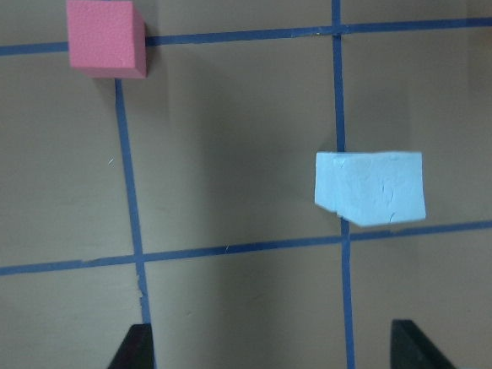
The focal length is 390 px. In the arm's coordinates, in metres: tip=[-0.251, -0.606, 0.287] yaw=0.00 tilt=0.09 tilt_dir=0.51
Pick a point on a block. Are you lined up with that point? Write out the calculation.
Block: pixel (105, 29)
Where the gripper would land: (232, 222)
Offset right in the image: about -0.115 m
Offset up in the image: about 0.191 m
Image right, in the arm's axes = (cos(yaw), sin(yaw)) = (cos(0.00), sin(0.00)) = (1.000, 0.000)
Image up, in the arm's axes = (-sin(yaw), cos(yaw)) = (0.000, 1.000)
Move = offset right * image right + offset up * image up = -0.115 * (1.000, 0.000) + 0.191 * (0.000, 1.000) = (-0.115, 0.191) m
Target = tip + move = (-0.251, -0.606) + (-0.115, 0.191) = (-0.366, -0.415) m
Length of the move = sqrt((-0.115)^2 + 0.191^2) = 0.223 m
Lined up (within 0.02 m)? 0.223 >= 0.02, so no
